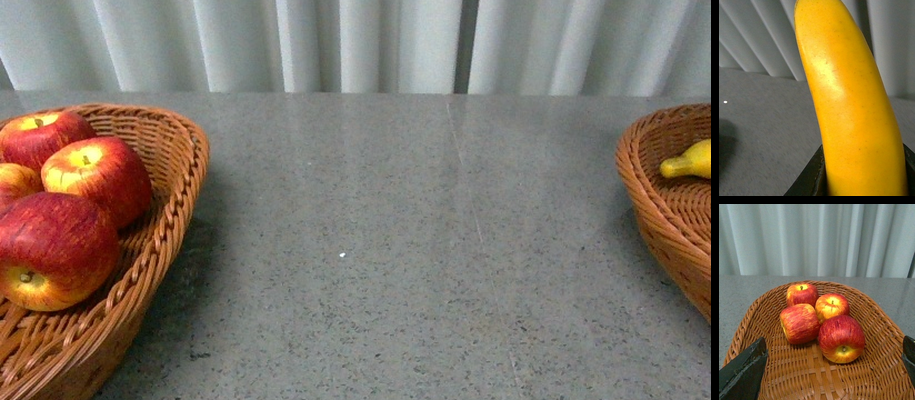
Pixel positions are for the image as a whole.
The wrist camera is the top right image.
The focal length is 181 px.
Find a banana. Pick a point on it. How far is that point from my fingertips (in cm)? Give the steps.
Where the fingertips would meet: at (854, 147), depth ≈ 10.0 cm
Banana: at (849, 114), depth ≈ 7.1 cm
Ahead = object depth - fingertip depth = 7.1 - 10.0 = -2.9 cm
Right of the fingertips ≈ -0.4 cm
Down from the fingertips ≈ -2.0 cm
Straight-line distance = √(ahead² + right² + down²) = √((-2.9)² + (-0.4)² + (-2.0)²) = 3.5 cm
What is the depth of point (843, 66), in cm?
7.5
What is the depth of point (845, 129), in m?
0.071
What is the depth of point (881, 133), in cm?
7.1
